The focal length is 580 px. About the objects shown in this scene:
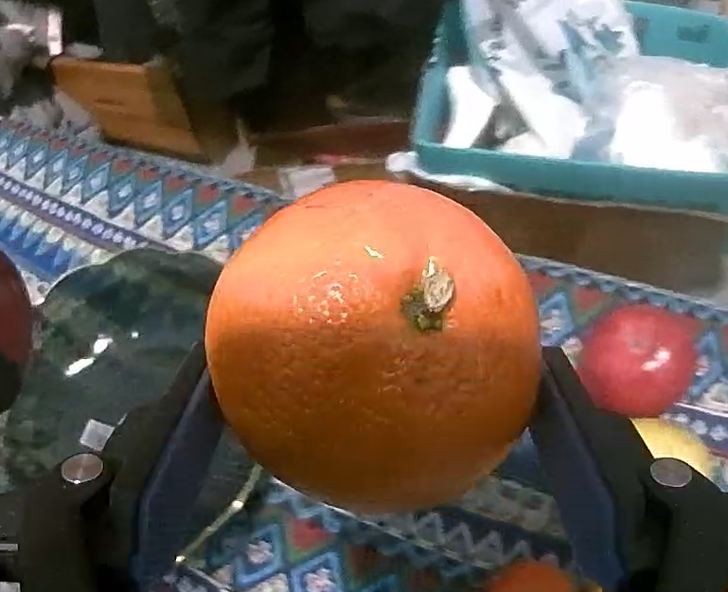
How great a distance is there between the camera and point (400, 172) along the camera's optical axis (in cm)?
55.3

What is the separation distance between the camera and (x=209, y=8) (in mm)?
554

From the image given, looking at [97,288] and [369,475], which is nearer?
[369,475]

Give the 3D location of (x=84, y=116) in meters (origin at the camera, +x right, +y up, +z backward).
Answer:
(-0.548, 0.331, -1.005)

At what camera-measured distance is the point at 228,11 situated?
0.56 m

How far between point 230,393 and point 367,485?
2.8 centimetres

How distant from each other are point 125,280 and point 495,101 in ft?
1.30

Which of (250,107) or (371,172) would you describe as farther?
(250,107)

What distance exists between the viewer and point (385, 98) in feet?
2.88

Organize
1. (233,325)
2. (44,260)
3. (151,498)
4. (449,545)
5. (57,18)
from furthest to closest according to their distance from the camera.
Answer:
(57,18) → (44,260) → (449,545) → (233,325) → (151,498)

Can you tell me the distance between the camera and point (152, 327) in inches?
16.14

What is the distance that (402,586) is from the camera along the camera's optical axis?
29.8 cm

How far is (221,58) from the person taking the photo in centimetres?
60.6

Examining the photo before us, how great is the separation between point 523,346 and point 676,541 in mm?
43

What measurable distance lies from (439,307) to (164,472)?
0.05 m

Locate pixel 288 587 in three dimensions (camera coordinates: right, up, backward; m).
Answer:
(-0.042, -0.163, -0.293)

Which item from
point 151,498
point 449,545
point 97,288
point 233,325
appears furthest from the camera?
point 97,288

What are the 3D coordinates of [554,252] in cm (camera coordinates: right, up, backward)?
(19.6, 4.2, -57.9)

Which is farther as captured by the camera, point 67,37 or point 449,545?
point 67,37

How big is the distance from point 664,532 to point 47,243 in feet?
1.80

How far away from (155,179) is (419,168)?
244mm

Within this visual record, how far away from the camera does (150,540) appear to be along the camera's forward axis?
7.4cm

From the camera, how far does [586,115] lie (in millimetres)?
518
